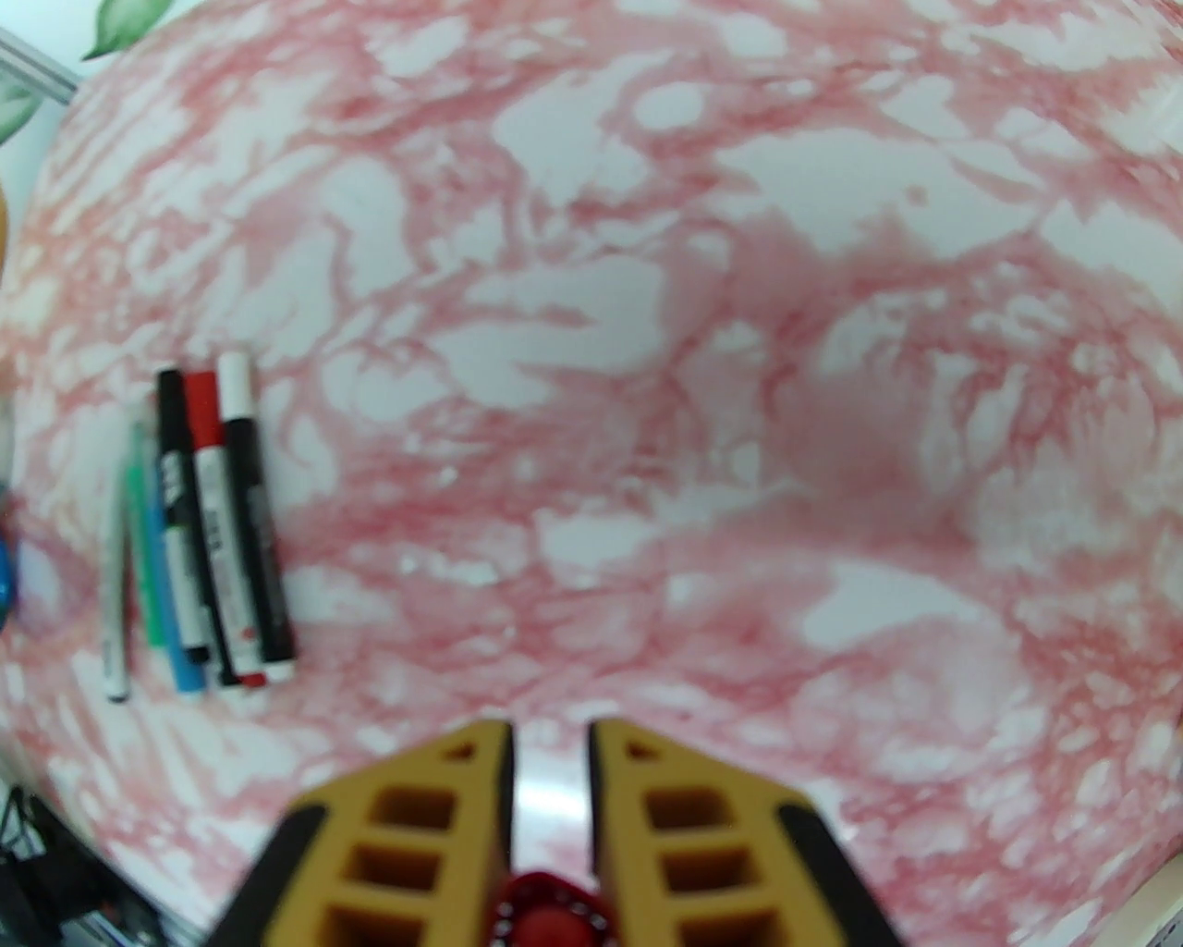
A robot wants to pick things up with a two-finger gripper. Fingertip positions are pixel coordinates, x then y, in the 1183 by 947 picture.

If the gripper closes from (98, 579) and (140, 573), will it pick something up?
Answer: Yes

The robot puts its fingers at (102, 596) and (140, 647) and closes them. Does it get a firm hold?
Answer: Yes

